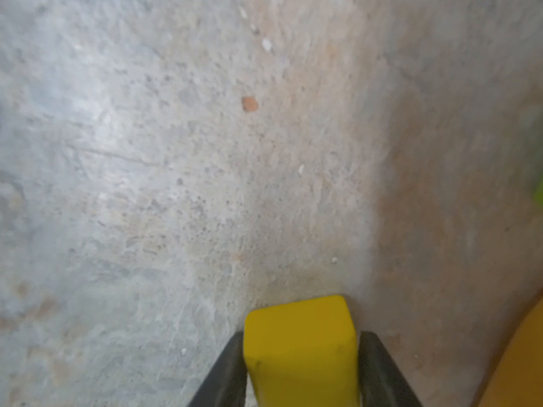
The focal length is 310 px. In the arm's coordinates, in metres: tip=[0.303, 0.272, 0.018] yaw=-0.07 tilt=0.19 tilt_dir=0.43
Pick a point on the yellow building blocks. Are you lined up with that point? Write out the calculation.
Yellow building blocks: pixel (300, 365)
Going straight down, the gripper lands at: (305, 345)
Offset right in the picture: about -0.004 m
Offset up in the picture: about 0.009 m (measured parallel to the ground, though from here the point appears below the landing spot)
Picture right, in the arm's axes = (cos(yaw), sin(yaw)) = (cos(-0.07), sin(-0.07)) = (0.998, -0.070)
Picture up, in the arm's axes = (-sin(yaw), cos(yaw)) = (0.070, 0.998)
Move = offset right * picture right + offset up * picture up = -0.004 * (0.998, -0.070) + 0.009 * (0.070, 0.998) = (-0.003, 0.009) m
New position = tip + move = (0.303, 0.272) + (-0.003, 0.009) = (0.300, 0.281) m
Length of the move = sqrt((-0.003)^2 + 0.009^2) = 0.009 m
Lined up (within 0.02 m)? 0.009 < 0.02, so yes
